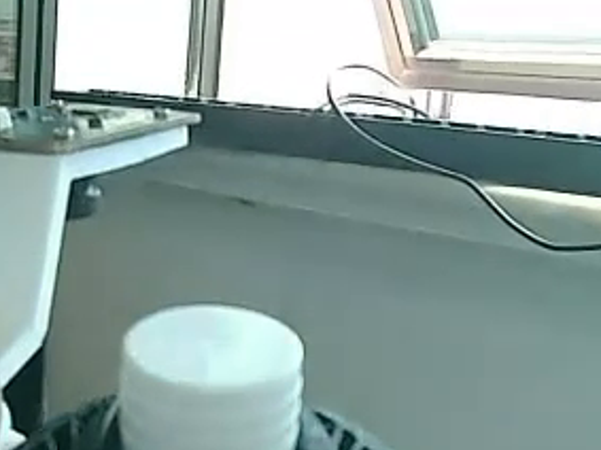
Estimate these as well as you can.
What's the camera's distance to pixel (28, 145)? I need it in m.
0.161 metres
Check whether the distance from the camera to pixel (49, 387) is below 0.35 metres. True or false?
false
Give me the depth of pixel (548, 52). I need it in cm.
95.4 centimetres
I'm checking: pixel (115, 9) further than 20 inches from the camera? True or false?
true
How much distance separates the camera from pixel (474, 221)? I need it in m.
0.458 metres
